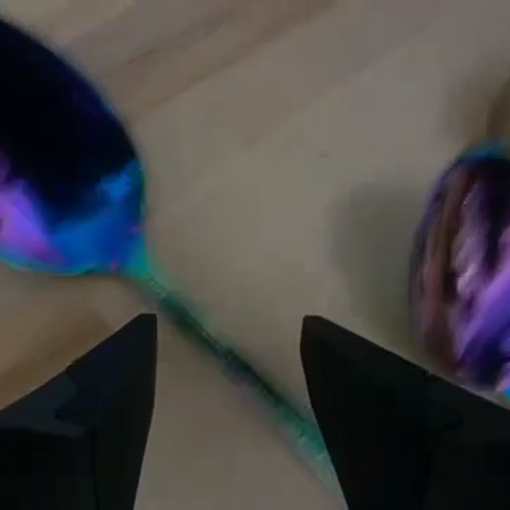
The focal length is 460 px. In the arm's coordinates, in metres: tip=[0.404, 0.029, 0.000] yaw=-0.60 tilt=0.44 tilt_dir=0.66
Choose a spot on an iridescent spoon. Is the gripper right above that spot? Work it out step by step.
Iridescent spoon: at (13, 143)
Going straight down, the gripper lands at: (229, 336)
Gap right in the image: about -0.048 m
Gap up in the image: about 0.040 m
Image right, in the arm's axes = (cos(yaw), sin(yaw)) = (cos(-0.60), sin(-0.60)) = (0.825, -0.565)
Image up, in the arm's axes = (-sin(yaw), cos(yaw)) = (0.565, 0.825)
Move = gap right * image right + gap up * image up = -0.048 * (0.825, -0.565) + 0.040 * (0.565, 0.825) = (-0.017, 0.060) m
Target = tip + move = (0.404, 0.029) + (-0.017, 0.060) = (0.387, 0.089) m
Length of the move = sqrt((-0.017)^2 + 0.060^2) = 0.062 m
Lined up (within 0.02 m)? 0.062 >= 0.02, so no
